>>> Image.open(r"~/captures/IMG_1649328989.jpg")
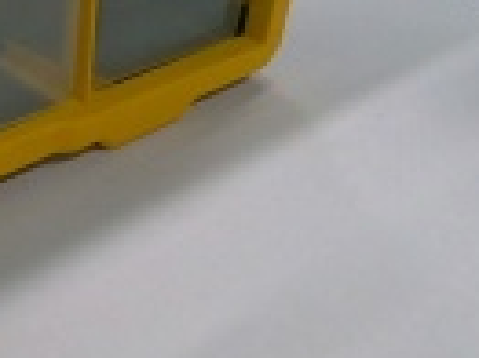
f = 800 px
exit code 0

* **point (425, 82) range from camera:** 48.8 cm
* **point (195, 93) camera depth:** 40.7 cm
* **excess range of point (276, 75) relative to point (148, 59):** 7.7 cm
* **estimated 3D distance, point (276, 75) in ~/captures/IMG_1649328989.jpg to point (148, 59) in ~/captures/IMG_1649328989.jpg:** 10.0 cm
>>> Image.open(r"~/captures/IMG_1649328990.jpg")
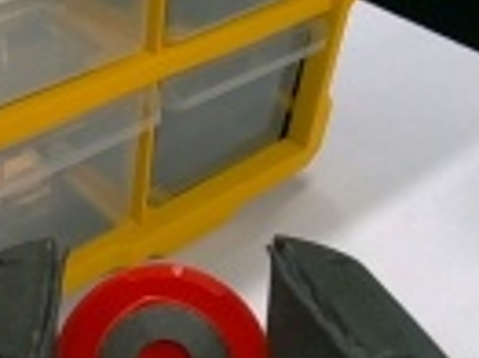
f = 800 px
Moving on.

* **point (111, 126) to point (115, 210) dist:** 6.5 cm
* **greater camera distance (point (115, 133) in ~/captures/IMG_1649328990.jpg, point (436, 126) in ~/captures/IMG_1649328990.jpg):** point (436, 126) in ~/captures/IMG_1649328990.jpg
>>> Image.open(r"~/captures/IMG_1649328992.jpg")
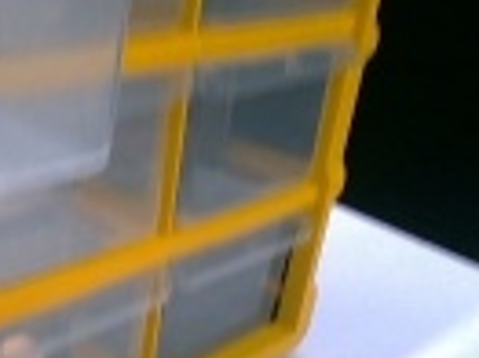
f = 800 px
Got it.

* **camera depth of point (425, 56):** 127.3 cm
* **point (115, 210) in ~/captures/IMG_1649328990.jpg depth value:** 39.0 cm
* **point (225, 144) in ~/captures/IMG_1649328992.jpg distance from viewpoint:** 39.1 cm
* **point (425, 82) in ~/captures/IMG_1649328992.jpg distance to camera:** 127.6 cm
